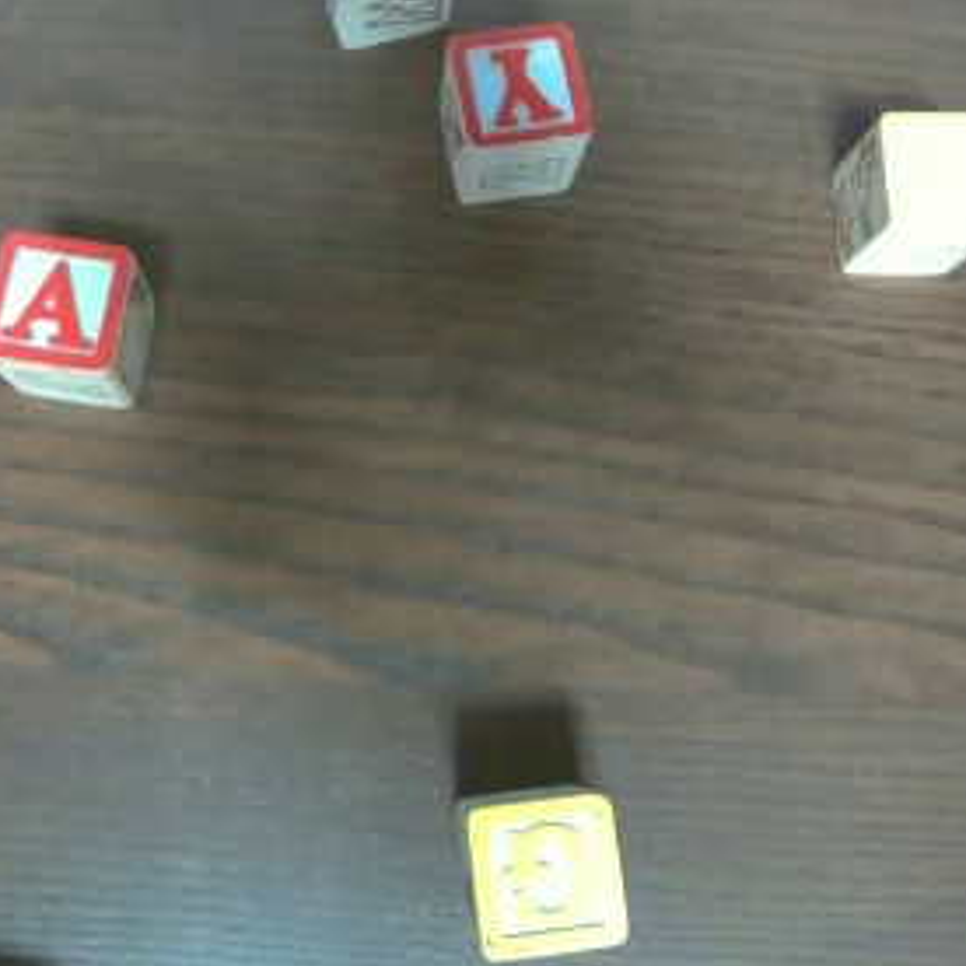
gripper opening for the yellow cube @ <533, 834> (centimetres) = 2.9
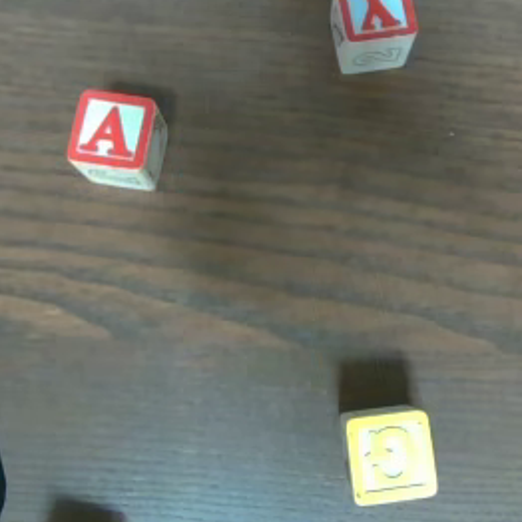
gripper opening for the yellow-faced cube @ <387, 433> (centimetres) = 3.0
